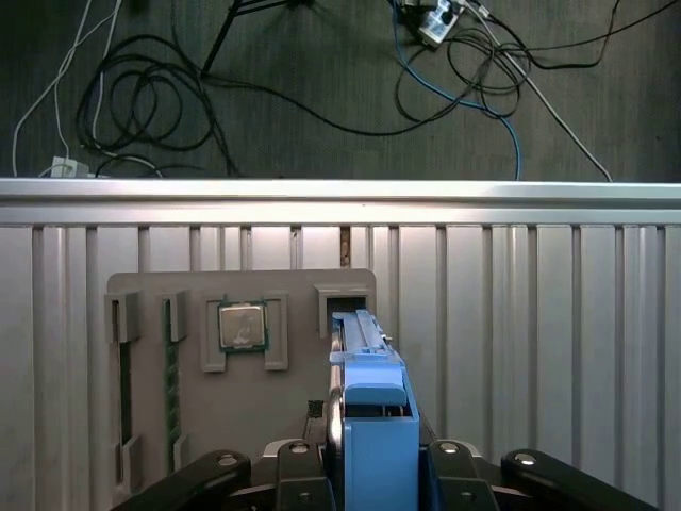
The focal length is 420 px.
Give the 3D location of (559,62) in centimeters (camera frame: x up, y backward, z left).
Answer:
(59.7, -125.2, -65.8)

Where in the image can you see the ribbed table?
[532,350]

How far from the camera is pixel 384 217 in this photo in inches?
13.65

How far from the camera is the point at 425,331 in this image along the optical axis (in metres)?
0.349

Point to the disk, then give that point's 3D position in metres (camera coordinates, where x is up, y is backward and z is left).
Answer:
(376, 425), at (-0.045, -0.114, -0.010)

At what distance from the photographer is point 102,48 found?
3.752ft

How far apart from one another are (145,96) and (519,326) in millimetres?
1168

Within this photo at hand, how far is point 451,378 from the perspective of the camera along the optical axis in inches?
13.83

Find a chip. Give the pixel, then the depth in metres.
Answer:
(242, 326), 0.315 metres

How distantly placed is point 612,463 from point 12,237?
52.9cm

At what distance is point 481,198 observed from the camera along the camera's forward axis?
0.354m

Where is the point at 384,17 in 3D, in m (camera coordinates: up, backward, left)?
(0.703, -1.207, -0.128)

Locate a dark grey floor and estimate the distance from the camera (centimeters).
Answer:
(313, 149), 119.1 centimeters

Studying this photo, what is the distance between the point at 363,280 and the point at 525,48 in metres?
1.240

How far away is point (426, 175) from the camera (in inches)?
48.28

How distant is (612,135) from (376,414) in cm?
147.5

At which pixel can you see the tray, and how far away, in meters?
(266, 425), 0.327 meters

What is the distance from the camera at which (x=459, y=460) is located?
0.107 metres

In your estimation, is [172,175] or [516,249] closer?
[516,249]

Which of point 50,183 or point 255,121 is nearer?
point 50,183

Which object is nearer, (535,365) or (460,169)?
(535,365)

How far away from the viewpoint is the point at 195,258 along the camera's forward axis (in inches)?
13.19
